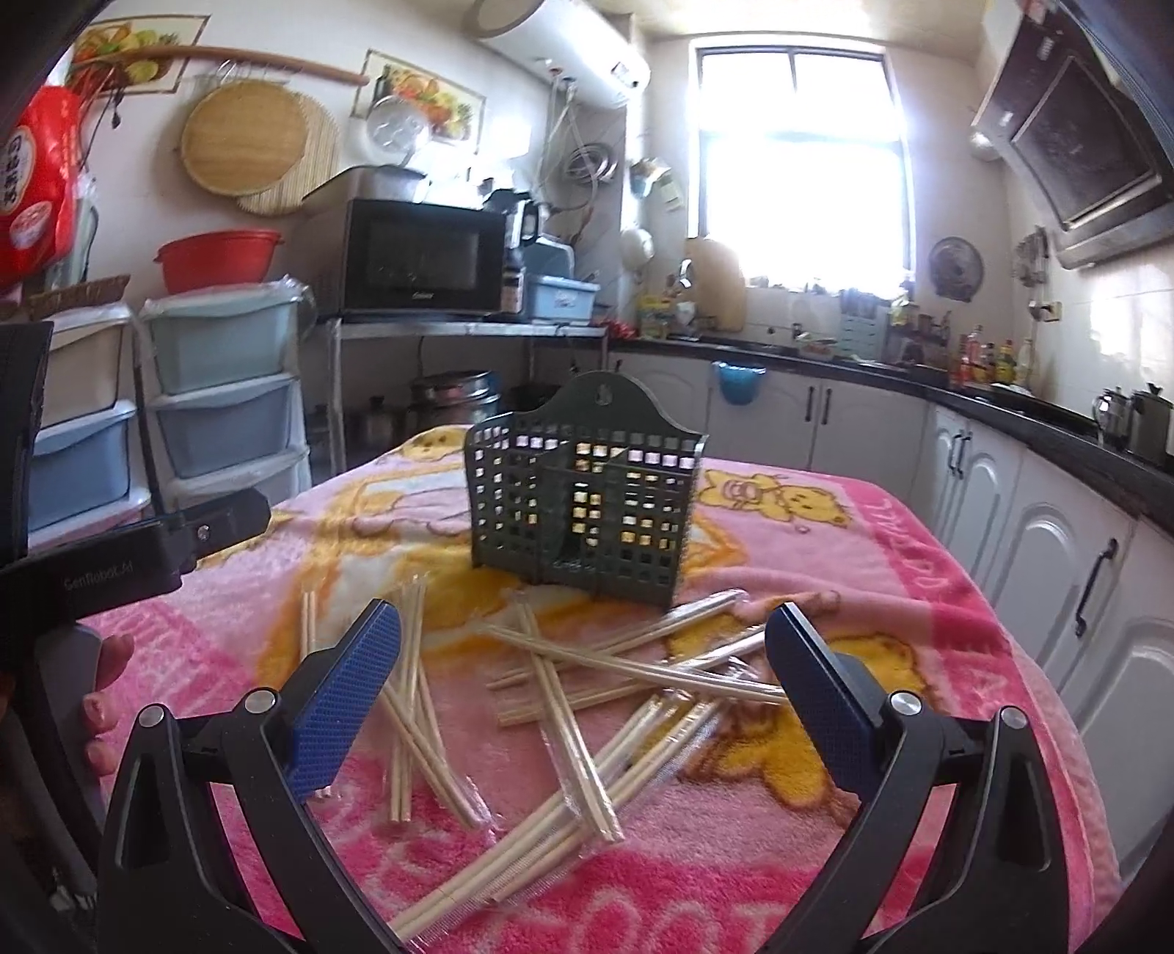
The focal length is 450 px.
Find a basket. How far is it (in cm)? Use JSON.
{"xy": [588, 500], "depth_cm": 33.9}
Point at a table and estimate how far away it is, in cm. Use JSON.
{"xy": [918, 558], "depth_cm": 39.2}
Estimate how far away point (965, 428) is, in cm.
85.2
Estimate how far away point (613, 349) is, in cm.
176.3
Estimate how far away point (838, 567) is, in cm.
38.6
